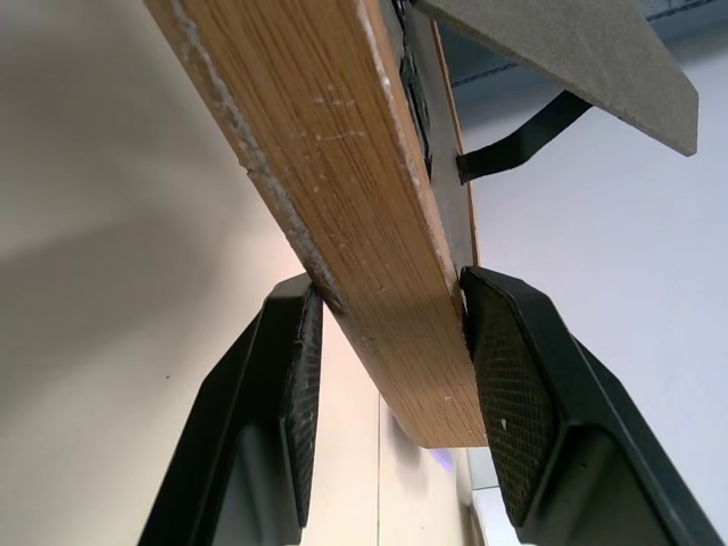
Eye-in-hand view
Prompt: What's the distance from my viewpoint to the surface at [243, 123]? No need to be exact.
Response: roughly 7 cm

Prompt: The surface at [243, 123] to the surface at [365, 255], how far? No need to be exact.
Response: roughly 3 cm

Prompt: How much more remote from the camera is the surface at [365, 255] than the surface at [344, 33]? No need to be exact.
Response: roughly 2 cm

Prompt: 21 cm: is the surface at [486, 413] farther than that from the camera? (yes/no)
Response: no

Prompt: Estimate how far the surface at [486, 413] lies from the surface at [305, 46] in the physical scene. No need to be exact.
Response: roughly 7 cm

Prompt: Could you estimate how far the surface at [305, 46] is from the camera? No need to be exact.
Response: roughly 6 cm

Prompt: For this image, determine the depth of the surface at [511, 484]. No need to be exact.
Response: roughly 7 cm

Prompt: Need depth of the surface at [311, 443] from the camera. No need to be exact.
Response: roughly 8 cm

